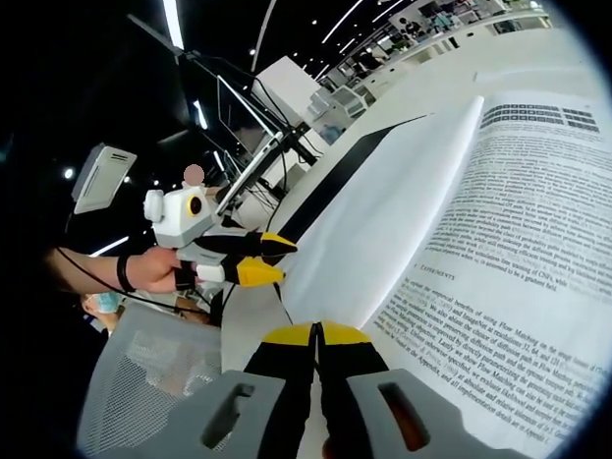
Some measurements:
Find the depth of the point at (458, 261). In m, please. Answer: The point at (458, 261) appears at a camera distance of 0.082 meters.
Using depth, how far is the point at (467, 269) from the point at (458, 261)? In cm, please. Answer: A straight line from the point at (467, 269) to the point at (458, 261) would be 0.8 centimeters long.
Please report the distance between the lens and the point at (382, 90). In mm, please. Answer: From the lens, the point at (382, 90) is about 2126 millimeters away.
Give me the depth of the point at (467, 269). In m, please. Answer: The z-distance from the camera to the point at (467, 269) is 0.075 meters.
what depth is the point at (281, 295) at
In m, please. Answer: In camera coordinates, the point at (281, 295) has a depth of 0.207 meters.
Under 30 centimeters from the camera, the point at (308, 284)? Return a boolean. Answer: True
